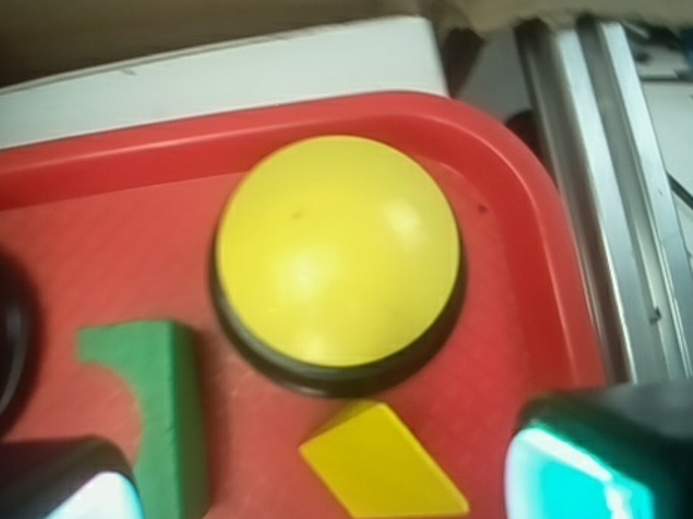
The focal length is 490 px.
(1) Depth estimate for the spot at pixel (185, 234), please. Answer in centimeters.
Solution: 17.9 cm
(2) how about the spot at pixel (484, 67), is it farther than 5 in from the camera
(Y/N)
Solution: Y
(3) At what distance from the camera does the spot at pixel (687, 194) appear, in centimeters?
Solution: 20.6 cm
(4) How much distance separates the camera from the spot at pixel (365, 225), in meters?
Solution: 0.140 m
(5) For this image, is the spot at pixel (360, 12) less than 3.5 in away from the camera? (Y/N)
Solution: N
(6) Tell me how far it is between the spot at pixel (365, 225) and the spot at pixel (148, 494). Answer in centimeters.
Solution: 9.5 cm
